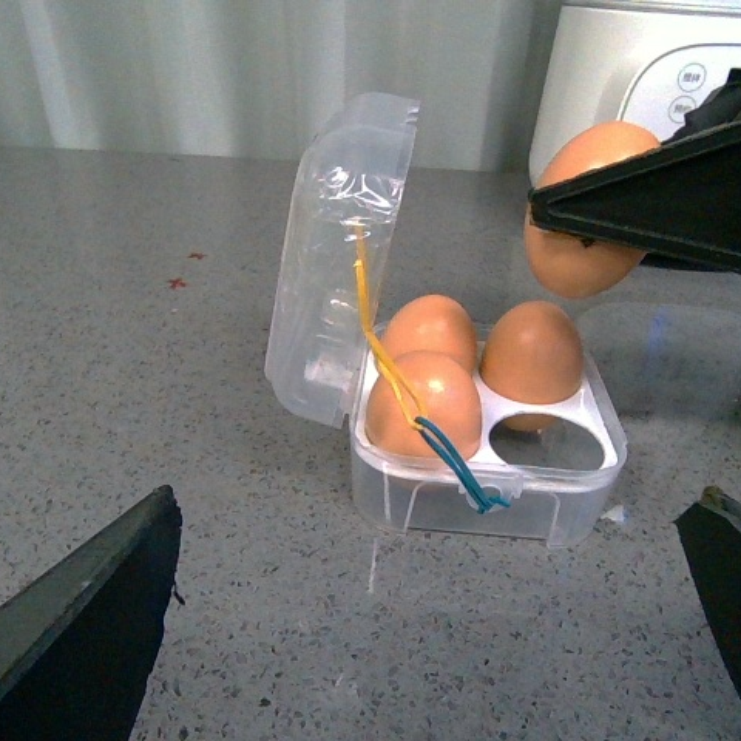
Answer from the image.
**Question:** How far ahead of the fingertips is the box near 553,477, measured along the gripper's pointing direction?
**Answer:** Still 3.3 in.

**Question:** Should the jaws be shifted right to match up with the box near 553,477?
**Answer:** yes

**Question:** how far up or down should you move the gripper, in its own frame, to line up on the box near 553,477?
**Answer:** The gripper should go 2.4 in down.

